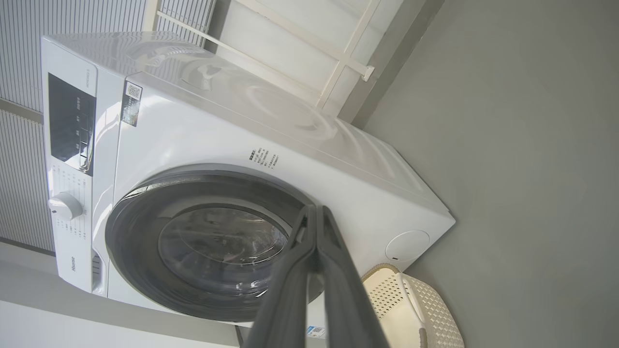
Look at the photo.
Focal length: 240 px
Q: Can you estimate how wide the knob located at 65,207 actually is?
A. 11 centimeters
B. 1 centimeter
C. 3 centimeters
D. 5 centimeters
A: D
